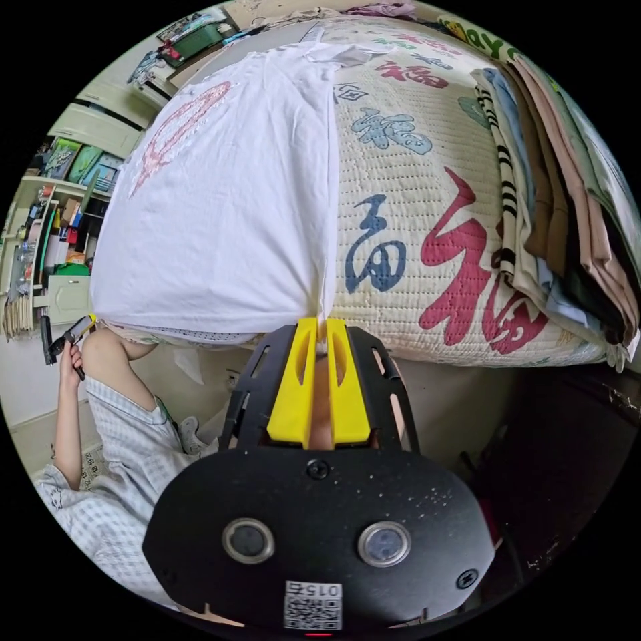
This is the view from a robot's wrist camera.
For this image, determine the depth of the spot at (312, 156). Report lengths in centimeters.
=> ~13.7 centimeters
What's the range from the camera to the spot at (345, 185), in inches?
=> ~5.9 inches
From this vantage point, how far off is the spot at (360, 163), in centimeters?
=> ~14.2 centimeters
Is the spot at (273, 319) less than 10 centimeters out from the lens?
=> no
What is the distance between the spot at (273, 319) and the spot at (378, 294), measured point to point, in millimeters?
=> ~99 millimeters
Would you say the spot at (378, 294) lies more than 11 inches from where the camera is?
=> no
